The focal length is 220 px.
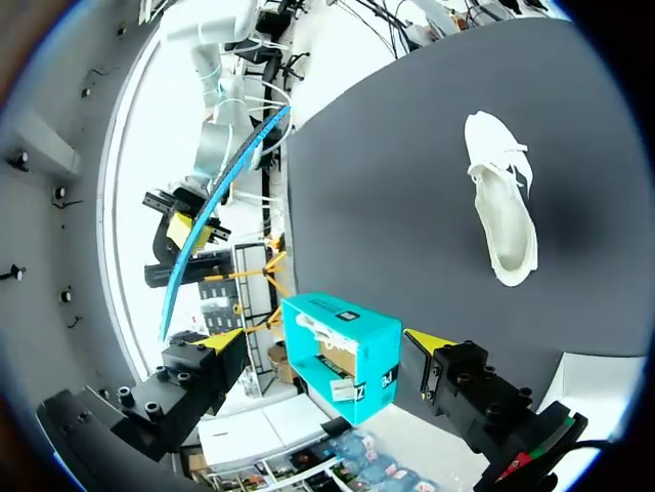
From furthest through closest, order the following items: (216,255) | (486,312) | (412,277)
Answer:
(216,255)
(412,277)
(486,312)

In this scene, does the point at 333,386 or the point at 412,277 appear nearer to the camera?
the point at 412,277

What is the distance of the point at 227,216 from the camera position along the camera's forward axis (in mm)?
2916

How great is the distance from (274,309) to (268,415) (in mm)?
1780

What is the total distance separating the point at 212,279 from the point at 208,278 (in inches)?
1.91

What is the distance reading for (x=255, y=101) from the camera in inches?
107.04

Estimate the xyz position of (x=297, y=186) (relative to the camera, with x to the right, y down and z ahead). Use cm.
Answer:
(-11.9, -27.7, 88.5)

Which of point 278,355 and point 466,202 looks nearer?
point 466,202

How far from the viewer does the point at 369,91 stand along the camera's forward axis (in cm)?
48.7

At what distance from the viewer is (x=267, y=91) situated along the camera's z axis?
116.94 inches

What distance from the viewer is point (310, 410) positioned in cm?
258.8

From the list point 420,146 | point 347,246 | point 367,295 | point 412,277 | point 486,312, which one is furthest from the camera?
point 347,246

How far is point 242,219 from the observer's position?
10.004 feet

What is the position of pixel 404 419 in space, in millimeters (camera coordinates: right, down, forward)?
(697, 1475, 1376)

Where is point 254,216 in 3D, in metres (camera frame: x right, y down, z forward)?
(-1.088, -0.529, 3.164)

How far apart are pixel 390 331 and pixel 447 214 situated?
0.296m

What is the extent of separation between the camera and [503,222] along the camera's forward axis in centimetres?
22.1

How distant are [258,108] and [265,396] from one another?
14.286 feet

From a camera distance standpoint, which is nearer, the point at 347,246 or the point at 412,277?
the point at 412,277

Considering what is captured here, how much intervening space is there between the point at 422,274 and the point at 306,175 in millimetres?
585

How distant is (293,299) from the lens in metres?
0.728

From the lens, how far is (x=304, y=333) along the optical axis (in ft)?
2.632

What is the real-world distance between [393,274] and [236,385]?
11.746 ft
